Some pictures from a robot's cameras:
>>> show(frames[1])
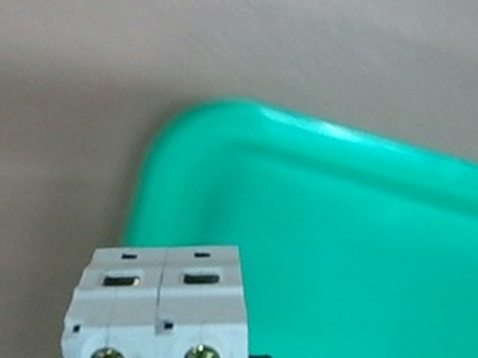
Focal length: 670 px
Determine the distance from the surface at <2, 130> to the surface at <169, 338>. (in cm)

17.8 cm

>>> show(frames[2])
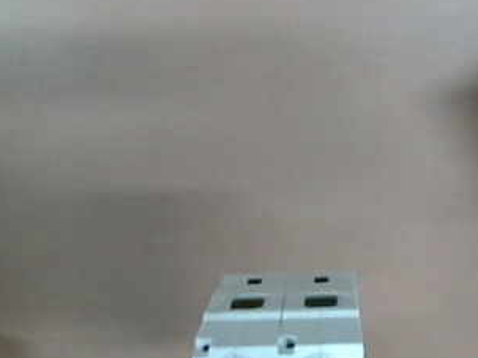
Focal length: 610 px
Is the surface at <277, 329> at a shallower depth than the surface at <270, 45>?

Yes

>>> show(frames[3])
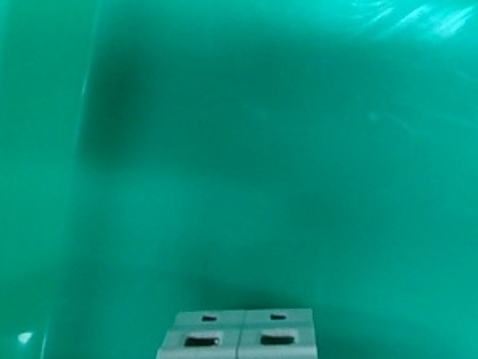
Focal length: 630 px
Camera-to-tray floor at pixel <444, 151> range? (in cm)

15.6 cm

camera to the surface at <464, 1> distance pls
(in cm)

14.7 cm

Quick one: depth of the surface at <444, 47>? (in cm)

15.0 cm

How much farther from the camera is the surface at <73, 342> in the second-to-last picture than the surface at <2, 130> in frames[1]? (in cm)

6.6 cm

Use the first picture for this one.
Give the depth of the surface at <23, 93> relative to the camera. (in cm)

27.5 cm

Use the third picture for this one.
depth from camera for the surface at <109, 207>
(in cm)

17.4 cm

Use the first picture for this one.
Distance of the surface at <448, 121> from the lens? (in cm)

28.9 cm

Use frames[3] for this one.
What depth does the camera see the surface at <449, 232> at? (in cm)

16.0 cm

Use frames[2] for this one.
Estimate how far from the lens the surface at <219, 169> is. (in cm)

30.7 cm

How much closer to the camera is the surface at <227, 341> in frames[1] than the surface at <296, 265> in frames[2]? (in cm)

17.9 cm

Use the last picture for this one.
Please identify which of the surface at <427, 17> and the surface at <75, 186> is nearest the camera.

The surface at <427, 17>

